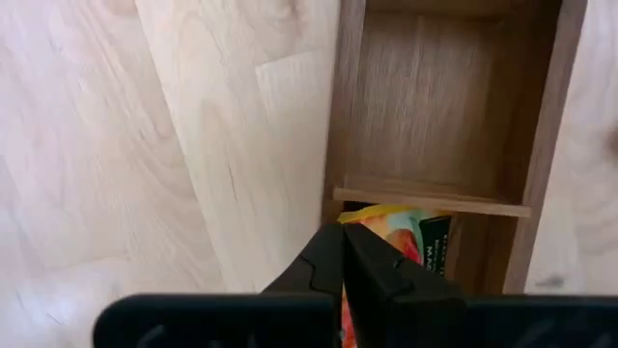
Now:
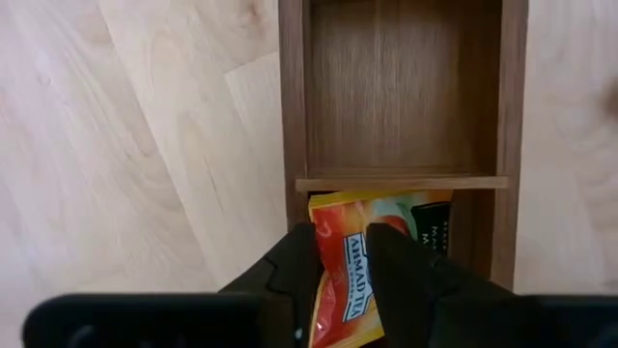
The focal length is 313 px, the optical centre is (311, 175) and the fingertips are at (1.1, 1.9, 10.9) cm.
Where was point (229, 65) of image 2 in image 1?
[261, 58]
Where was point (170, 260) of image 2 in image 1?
[176, 247]
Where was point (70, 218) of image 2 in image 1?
[71, 195]
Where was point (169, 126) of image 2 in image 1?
[191, 111]
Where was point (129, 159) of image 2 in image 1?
[143, 140]
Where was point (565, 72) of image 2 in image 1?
[580, 109]
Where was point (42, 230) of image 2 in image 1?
[37, 205]
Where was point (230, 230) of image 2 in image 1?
[242, 223]
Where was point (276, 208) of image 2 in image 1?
[292, 206]
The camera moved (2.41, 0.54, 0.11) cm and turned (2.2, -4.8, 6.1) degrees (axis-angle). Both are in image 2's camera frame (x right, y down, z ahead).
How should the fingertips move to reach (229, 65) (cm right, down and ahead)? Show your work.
In image 1: (261, 58)
Lens distortion: small
With the camera's turn undone = (261, 58) rotated by (-2.2, 4.8, -6.1) degrees = (277, 77)
Shift in x = 277 - 229 = 48 px
Pixels from centre = 277 - 311 = -34 px
Depth = (focal length * move right - pixels from centre * move ahead) / shift = (313 * 2.41 - (-34) * 0.11) / 48 = (754.33 - (-3.74)) / 48 = 758.07 / 48 = 15.8 cm
Right of the camera = (x - centre x) * depth / focal length = (229 - 311) * 15.8 / 313 = -4.1 cm
Down from the camera = (y - centre y) * depth / focal length = (65 - 175) * 15.8 / 313 = -5.6 cm
From the fingertips = (right, down, depth) - fingertips = (-4.1, -5.6, 15.8) - (1.1, 1.9, 10.9) = (-5.2, -7.5, 4.9) cm
Between the fingers? no
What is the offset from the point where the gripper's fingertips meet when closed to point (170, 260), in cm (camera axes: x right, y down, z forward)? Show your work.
In image 1: (176, 247)
Lens distortion: small
With the camera's turn undone = (176, 247) rotated by (-2.2, 4.8, -6.1) degrees = (214, 270)
Shift in x = 214 - 170 = 44 px
Pixels from centre = 214 - 311 = -97 px
Depth = (focal length * move right - pixels from centre * move ahead) / shift = (313 * 2.41 - (-97) * 0.11) / 44 = (754.33 - (-10.67)) / 44 = 765 / 44 = 17.4 cm
Right of the camera = (x - centre x) * depth / focal length = (170 - 311) * 17.4 / 313 = -7.8 cm
Down from the camera = (y - centre y) * depth / focal length = (260 - 175) * 17.4 / 313 = 4.7 cm
From the fingertips = (right, down, depth) - fingertips = (-7.8, 4.7, 17.4) - (1.1, 1.9, 10.9) = (-8.9, 2.8, 6.5) cm
Between the fingers? no
